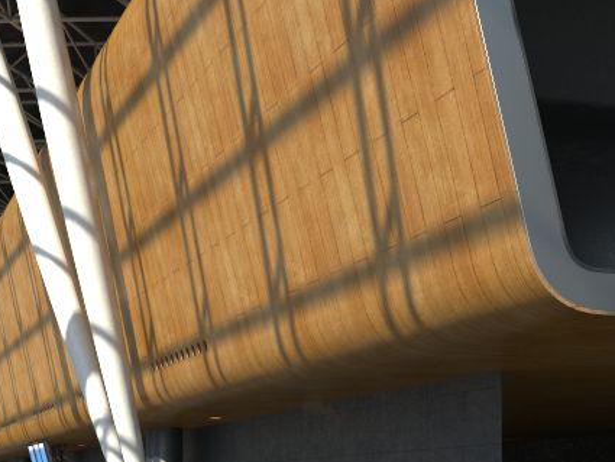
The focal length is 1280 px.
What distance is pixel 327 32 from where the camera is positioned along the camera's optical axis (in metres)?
11.3

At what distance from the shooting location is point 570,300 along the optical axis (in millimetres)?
9122

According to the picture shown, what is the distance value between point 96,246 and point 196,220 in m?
3.70

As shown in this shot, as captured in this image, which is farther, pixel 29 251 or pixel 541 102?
pixel 29 251

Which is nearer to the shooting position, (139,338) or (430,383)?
(430,383)

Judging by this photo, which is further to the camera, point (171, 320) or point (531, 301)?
point (171, 320)

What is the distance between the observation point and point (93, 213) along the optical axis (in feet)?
61.3

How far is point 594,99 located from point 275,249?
5314 millimetres

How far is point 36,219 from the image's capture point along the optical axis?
21.3m

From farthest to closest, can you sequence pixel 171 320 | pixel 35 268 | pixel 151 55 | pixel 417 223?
pixel 35 268 → pixel 171 320 → pixel 151 55 → pixel 417 223

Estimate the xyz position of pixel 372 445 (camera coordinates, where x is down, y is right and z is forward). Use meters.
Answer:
(2.60, 0.82, 15.67)

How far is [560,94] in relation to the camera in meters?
16.4

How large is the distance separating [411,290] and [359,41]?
2.03m

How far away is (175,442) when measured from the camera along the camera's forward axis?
22730 millimetres

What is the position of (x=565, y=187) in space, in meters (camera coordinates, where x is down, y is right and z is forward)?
(-0.55, 3.58, 18.87)

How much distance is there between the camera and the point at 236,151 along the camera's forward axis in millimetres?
13807

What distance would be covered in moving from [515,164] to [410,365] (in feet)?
12.3

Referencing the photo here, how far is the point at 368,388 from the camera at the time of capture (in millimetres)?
14989

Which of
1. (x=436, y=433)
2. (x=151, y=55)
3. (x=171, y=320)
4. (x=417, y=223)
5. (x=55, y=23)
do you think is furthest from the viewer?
(x=55, y=23)

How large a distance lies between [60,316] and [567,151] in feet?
27.2

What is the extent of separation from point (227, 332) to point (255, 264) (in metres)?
1.53

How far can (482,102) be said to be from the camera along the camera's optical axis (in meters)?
9.31

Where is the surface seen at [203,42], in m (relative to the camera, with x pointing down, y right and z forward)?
(-1.96, -1.12, 14.13)
